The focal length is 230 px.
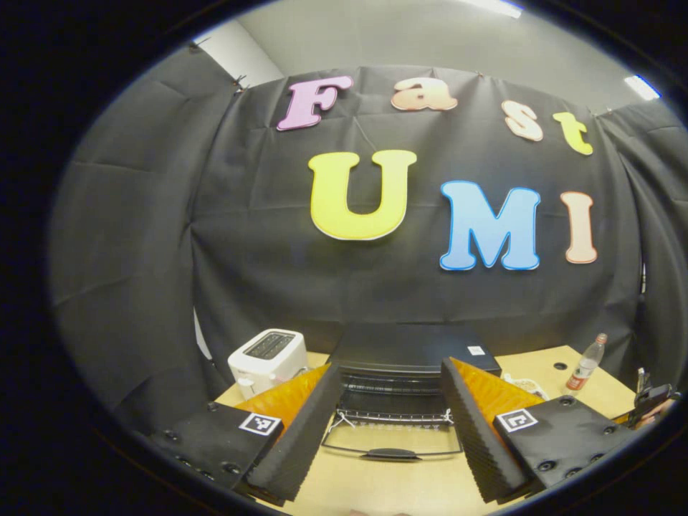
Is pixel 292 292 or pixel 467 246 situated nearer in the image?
pixel 467 246

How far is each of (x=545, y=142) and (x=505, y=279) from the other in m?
0.663

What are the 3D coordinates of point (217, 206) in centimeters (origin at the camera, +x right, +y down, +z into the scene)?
(-50.2, -22.3, 77.8)

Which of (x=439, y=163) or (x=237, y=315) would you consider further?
(x=237, y=315)

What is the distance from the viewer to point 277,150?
74.3cm

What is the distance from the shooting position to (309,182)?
0.714 metres

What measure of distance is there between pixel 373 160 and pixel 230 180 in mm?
545

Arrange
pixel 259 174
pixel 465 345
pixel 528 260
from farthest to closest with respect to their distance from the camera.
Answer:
pixel 259 174, pixel 528 260, pixel 465 345

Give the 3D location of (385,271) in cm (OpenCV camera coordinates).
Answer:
(12.2, 4.5, 67.5)

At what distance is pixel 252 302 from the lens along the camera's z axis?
0.780m

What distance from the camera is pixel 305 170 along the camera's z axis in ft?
2.354

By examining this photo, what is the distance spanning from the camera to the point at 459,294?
631mm

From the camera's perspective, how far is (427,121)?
0.627m

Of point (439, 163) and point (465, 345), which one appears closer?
point (465, 345)

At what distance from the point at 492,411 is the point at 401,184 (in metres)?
0.680

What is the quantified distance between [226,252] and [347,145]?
1.991 ft

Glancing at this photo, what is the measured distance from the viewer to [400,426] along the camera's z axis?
1.217 ft

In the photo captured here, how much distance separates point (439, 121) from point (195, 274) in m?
1.097

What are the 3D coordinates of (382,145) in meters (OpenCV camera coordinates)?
(0.111, -0.422, 0.668)

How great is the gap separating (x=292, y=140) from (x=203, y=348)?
102.0 cm

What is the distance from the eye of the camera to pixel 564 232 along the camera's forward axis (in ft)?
1.717

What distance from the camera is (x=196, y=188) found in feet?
2.461

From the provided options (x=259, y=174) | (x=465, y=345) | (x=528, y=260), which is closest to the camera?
(x=465, y=345)
